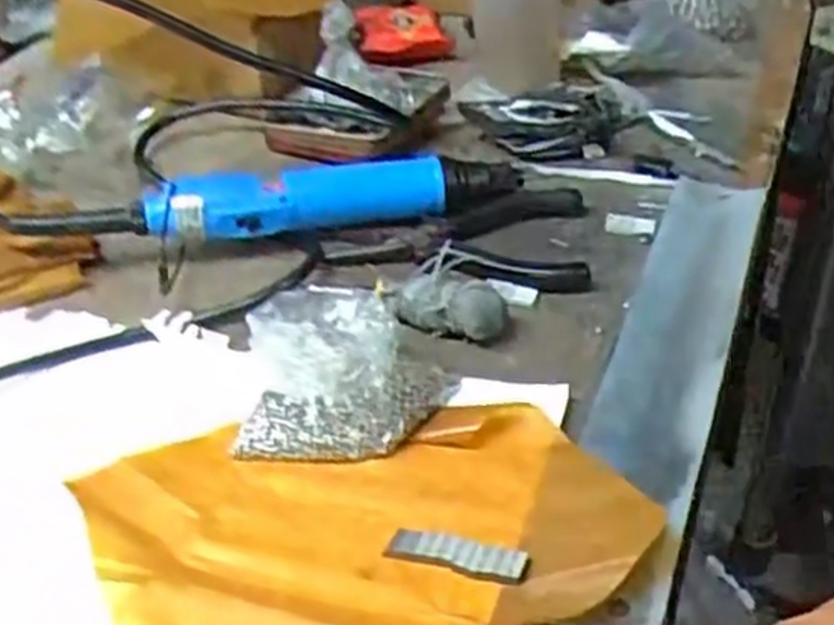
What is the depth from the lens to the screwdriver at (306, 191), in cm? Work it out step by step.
Opposite edges: (142, 213), (518, 182)
Actual size across the line of sight ≈ 21.7 cm
Apparent size = √((518 - 142)² + (213 - 182)²) = 377 px
Focal length ≈ 980 px
Depth = focal length × actual size / apparent size = 980 × 21.7 / 377 = 56.4 cm
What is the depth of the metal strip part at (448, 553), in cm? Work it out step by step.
Opposite edges: (389, 540), (528, 570)
Actual size across the line of sight ≈ 5.5 cm
Apparent size = √((528 - 389)² + (570 - 540)²) = 142 px
Depth = focal length × actual size / apparent size = 980 × 5.5 / 142 = 38.0 cm
